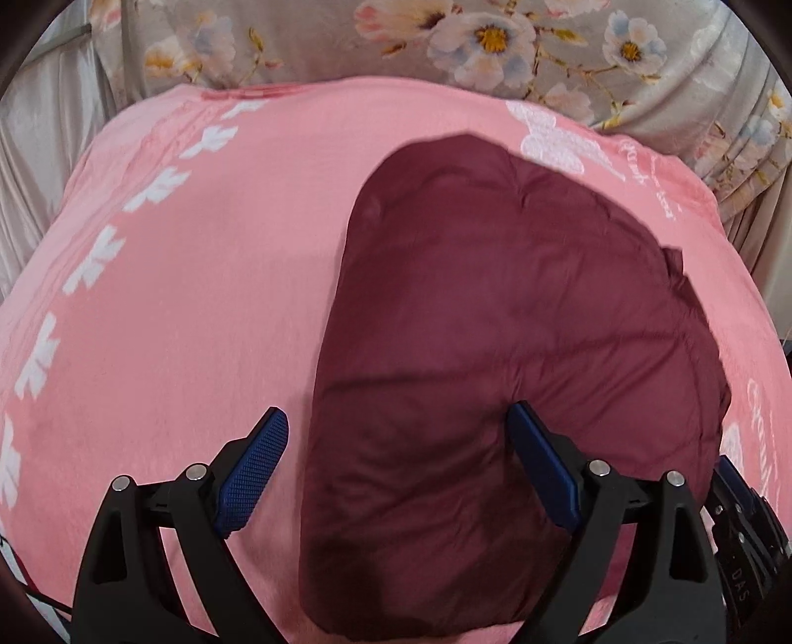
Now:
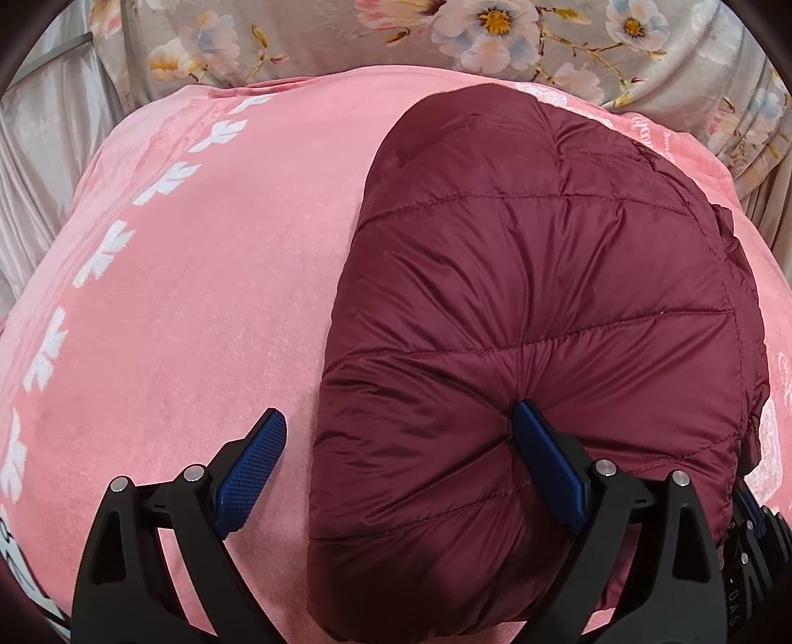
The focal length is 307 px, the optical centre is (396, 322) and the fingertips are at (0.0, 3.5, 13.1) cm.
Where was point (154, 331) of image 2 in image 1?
[149, 339]
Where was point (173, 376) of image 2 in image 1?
[170, 379]
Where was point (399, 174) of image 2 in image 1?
[379, 223]
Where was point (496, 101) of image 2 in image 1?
[470, 153]
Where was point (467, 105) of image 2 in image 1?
[443, 157]
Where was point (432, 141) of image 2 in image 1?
[409, 192]
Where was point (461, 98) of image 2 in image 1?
[439, 149]
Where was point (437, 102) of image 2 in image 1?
[416, 151]
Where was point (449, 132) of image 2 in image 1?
[425, 183]
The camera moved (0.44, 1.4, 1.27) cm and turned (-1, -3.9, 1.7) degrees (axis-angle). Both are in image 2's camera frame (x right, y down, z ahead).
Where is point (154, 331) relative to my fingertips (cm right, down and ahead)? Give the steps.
In image 1: (149, 339)
Lens distortion: too large to triangulate
Depth ≈ 17.4 cm
Right of the camera ≈ -17.8 cm
Down from the camera ≈ 0.6 cm
From the fingertips = (right, down, depth) − fingertips = (-17.8, 0.6, 17.4) − (0.0, 3.5, 13.1) = (-17.8, -2.9, 4.3) cm
Would the fingertips close on that exact spot? no
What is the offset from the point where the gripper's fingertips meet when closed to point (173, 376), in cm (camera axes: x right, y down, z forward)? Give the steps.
In image 1: (170, 379)
Lens distortion: too large to triangulate
Depth ≈ 15.4 cm
Right of the camera ≈ -14.0 cm
Down from the camera ≈ 3.4 cm
From the fingertips = (right, down, depth) − fingertips = (-14.0, 3.4, 15.4) − (0.0, 3.5, 13.1) = (-14.0, -0.1, 2.3) cm
Would the fingertips close on that exact spot? no
